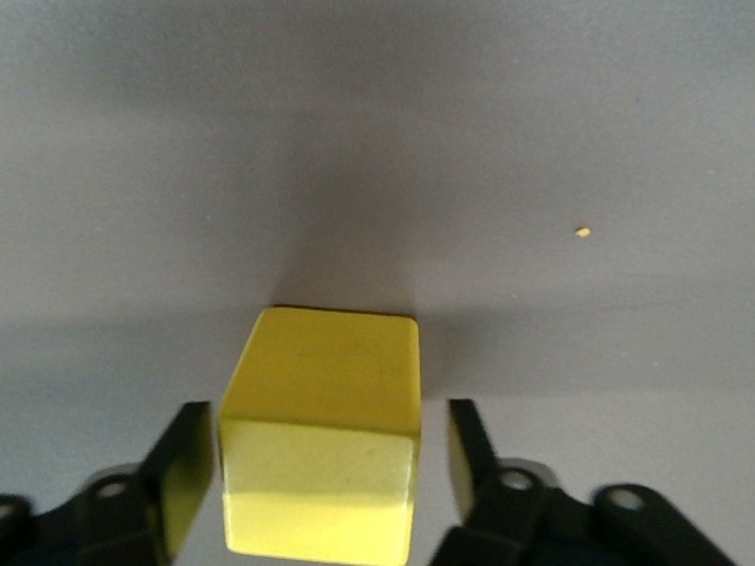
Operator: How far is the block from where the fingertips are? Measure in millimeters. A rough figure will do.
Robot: Around 28 mm, I'd say.
